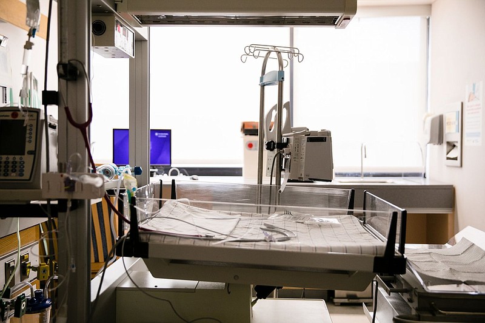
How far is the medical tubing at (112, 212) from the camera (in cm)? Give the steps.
Endpoints: (123, 172), (97, 275)
Physical span ≈ 34.0 cm
Apparent span = sqrt((123 - 97)^2 + (275 - 172)^2) = 106 px
Focal length ≈ 420 px
Depth = focal length * physical span / apparent span = 420 * 34.0 / 106 = 134.7 cm
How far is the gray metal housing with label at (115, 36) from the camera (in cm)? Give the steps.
Endpoints: (112, 15), (112, 58)
Physical span ≈ 16.4 cm
Apparent span = 58 - 15 = 43 px
Depth = focal length * physical span / apparent span = 420 * 16.4 / 43 = 160.2 cm
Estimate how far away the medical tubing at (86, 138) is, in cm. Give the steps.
Endpoints: (88, 103), (127, 223)
Physical span ≈ 36.3 cm
Apparent span = sqrt((127 - 88)^2 + (223 - 103)^2) = 126 px
Depth = focal length * physical span / apparent span = 420 * 36.3 / 126 = 121.0 cm
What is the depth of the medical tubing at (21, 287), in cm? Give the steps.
Endpoints: (15, 285), (34, 291)
Physical span ≈ 8.2 cm
Apparent span = sqrt((34 - 15)^2 + (291 - 285)^2) = 20 px
Depth = focal length * physical span / apparent span = 420 * 8.2 / 20 = 172.2 cm
